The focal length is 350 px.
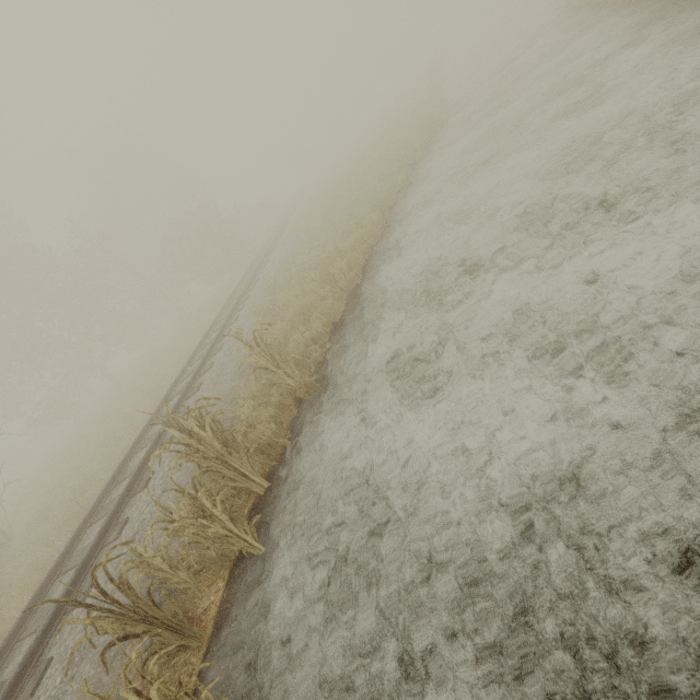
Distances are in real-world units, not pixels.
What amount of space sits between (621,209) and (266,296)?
10677 millimetres

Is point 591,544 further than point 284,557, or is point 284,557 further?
point 284,557

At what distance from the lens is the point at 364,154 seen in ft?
77.9

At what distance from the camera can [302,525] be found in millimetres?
4477

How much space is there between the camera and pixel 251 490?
564 centimetres

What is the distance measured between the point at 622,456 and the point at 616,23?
12912mm

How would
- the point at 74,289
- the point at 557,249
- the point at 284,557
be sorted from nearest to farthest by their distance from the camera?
the point at 284,557
the point at 557,249
the point at 74,289

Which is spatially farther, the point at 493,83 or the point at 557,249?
the point at 493,83

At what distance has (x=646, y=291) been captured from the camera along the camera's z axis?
358 centimetres

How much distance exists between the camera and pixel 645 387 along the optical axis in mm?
2994

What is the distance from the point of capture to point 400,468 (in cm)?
409

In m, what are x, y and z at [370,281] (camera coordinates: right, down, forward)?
(0.50, -1.68, 8.60)

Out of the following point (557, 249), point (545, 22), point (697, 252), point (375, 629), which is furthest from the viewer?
point (545, 22)

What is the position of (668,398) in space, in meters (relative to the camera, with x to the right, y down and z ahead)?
(2.57, 0.39, 2.82)

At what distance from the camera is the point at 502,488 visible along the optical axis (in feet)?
10.5

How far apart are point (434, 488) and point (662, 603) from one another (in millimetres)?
1827

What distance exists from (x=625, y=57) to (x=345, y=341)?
8804 mm

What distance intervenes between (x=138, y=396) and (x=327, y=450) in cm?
1586

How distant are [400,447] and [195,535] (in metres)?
2.86

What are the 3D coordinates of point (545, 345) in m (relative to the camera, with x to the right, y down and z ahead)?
(2.22, -0.06, 3.98)

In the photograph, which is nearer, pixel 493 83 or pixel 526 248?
pixel 526 248

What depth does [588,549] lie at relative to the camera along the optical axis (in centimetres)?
251

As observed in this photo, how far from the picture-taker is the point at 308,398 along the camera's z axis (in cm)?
652
